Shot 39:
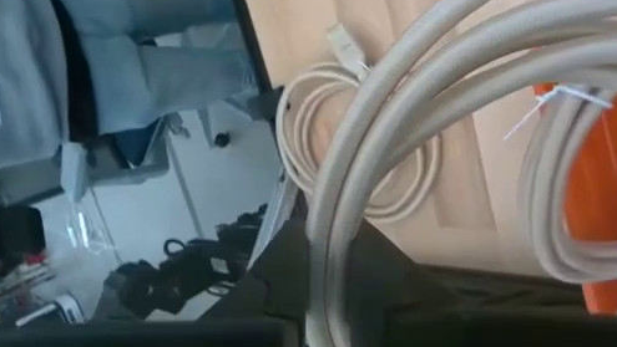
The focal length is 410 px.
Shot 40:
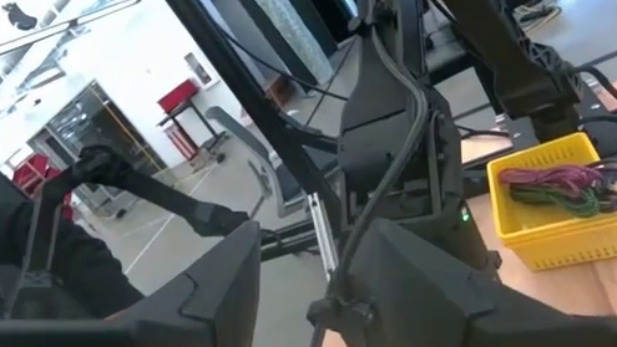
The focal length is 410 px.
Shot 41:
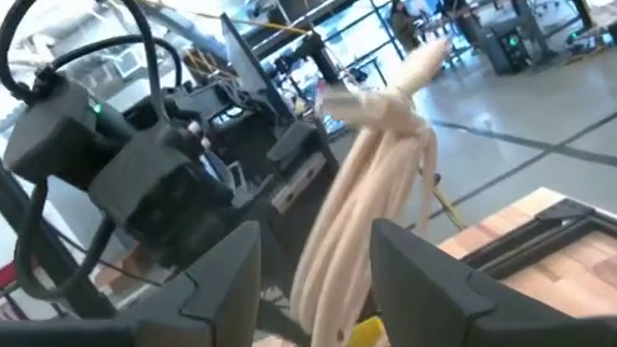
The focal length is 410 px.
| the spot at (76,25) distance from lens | 4.054 m |
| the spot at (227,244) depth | 0.086 m |
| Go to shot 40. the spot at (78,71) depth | 4.885 m |
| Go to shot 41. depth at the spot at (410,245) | 0.091 m |
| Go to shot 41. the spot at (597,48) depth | 4.029 m |
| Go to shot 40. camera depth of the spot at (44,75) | 4.770 m |
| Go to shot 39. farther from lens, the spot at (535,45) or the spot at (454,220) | the spot at (454,220) |
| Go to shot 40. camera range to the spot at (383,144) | 0.268 m |
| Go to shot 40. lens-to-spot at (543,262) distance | 0.457 m |
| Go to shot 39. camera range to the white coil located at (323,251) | 0.097 m |
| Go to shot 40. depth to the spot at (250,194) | 3.662 m |
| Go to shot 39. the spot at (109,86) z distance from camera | 0.808 m |
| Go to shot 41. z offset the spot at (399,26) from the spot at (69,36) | 0.910 m |
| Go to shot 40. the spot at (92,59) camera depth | 4.900 m |
